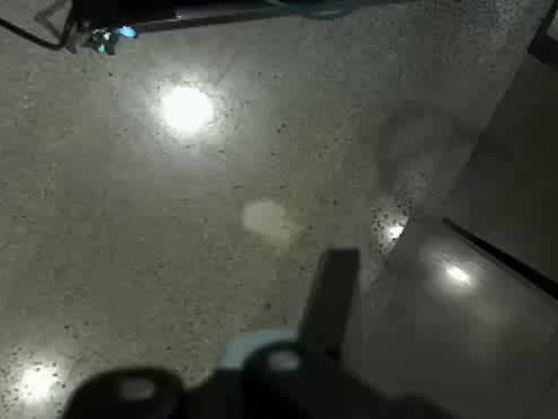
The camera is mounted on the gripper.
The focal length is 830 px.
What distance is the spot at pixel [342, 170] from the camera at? The distance from the camera to the spot at pixel [342, 170] is 1.311 metres.
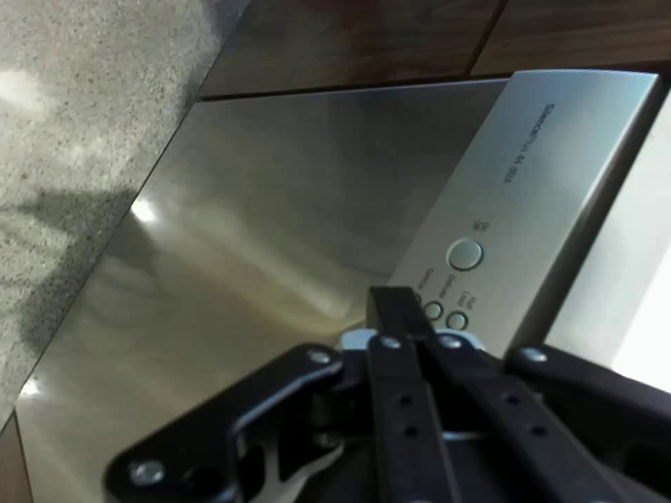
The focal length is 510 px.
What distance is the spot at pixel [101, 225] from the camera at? The distance from the camera to the spot at pixel [101, 225] is 0.903 metres.
